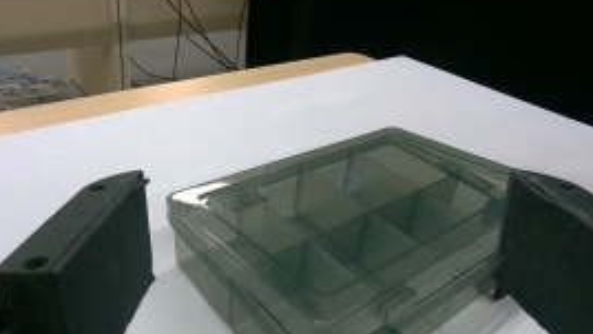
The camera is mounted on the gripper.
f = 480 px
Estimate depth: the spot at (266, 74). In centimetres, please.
65.6 cm
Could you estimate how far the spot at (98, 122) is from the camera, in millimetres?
435 mm
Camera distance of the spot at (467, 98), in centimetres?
59.8 cm
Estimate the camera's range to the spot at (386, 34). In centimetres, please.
141.2 cm
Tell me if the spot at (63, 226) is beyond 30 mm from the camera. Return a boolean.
true
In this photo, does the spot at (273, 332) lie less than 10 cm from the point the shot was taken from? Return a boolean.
false
